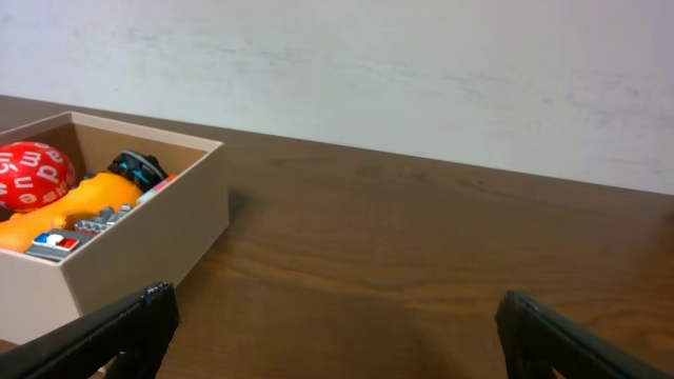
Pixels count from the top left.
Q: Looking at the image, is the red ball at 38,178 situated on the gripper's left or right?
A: left
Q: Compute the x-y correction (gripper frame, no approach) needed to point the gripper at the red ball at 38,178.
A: left 25.0 cm, down 4.0 cm
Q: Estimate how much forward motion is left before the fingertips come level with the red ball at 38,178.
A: 18.9 cm
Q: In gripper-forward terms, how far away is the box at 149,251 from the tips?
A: 14.0 cm
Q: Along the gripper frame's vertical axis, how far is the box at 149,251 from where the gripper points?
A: down 7.8 cm
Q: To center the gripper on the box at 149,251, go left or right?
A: left
